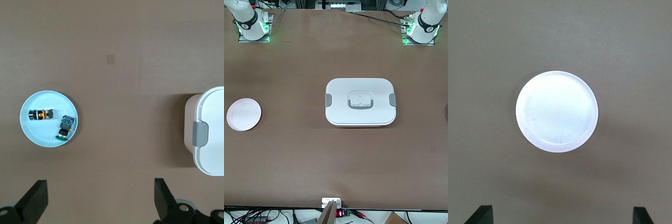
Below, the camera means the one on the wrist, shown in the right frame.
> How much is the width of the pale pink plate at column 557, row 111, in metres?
0.186
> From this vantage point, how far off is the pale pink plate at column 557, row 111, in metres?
0.544
